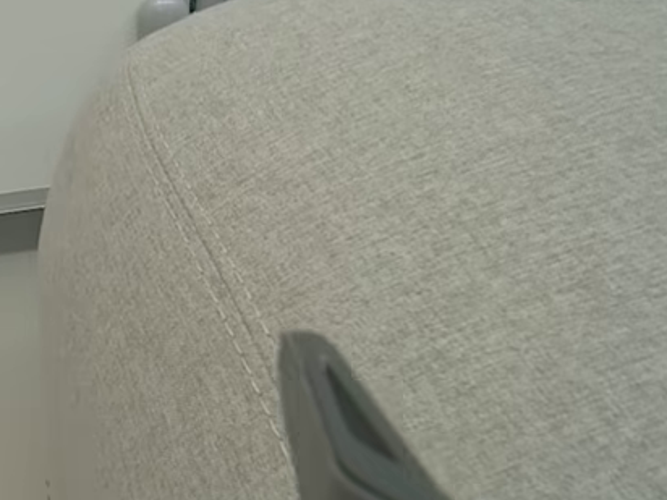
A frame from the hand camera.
1. distance camera the spot at pixel (366, 114)
Use mm.
257 millimeters.
2. If I drew a straight line from the spot at pixel (645, 381) to the spot at pixel (528, 274), how long would it be in mm?
36 millimeters.
3. What's the depth to the spot at pixel (645, 381) in mm?
178 millimeters.
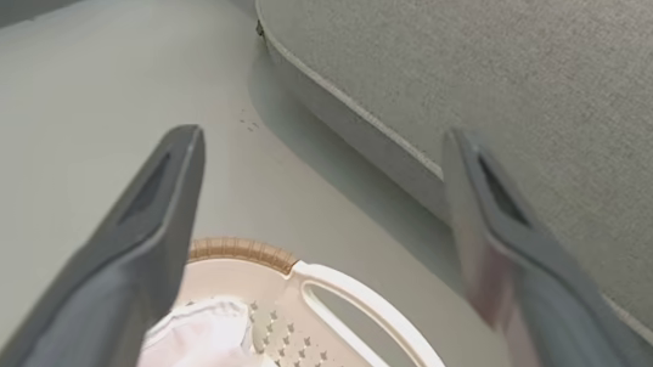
4. distance camera the spot at pixel (291, 263)
Use mm.
357 millimeters.
5. If I drew a straight line from the spot at pixel (380, 99) to the spot at pixel (562, 357), how long would it be in mm?
417 millimeters.
6. What's the depth to the spot at pixel (302, 179) in mm?
598 millimeters.
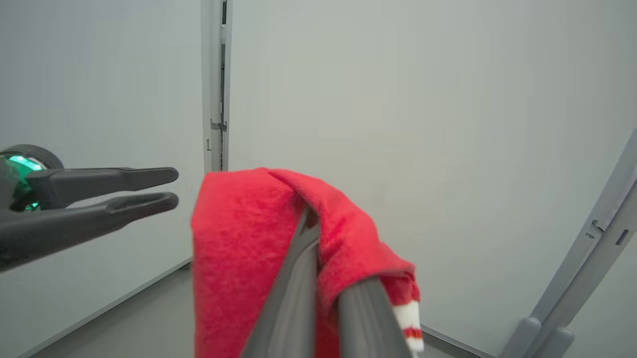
7. distance camera the spot at pixel (377, 196)
Use mm.
664 millimeters.
8. If I drew a straight line from the spot at pixel (170, 19) to the spot at pixel (377, 196), how long would it be in mm?
668 millimeters.
9. What's the depth to the spot at pixel (267, 68) in mm?
687 millimeters.
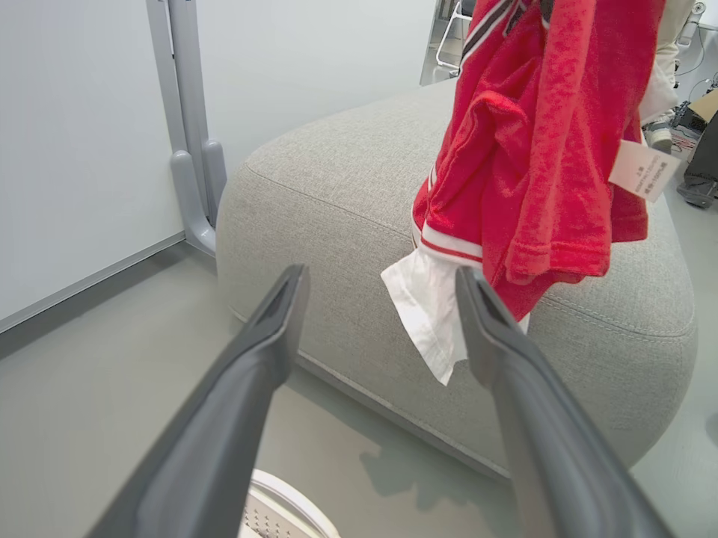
10. distance camera the grey panel stand seen at (191, 187)
Use mm.
719 millimeters.
11. If I drew a straight line from the white label seen at (644, 172) to the spot at pixel (700, 503), how long would it be in mm?
615 millimeters.
12. What's the depth to the white label seen at (644, 172) in mm?
199 millimeters.
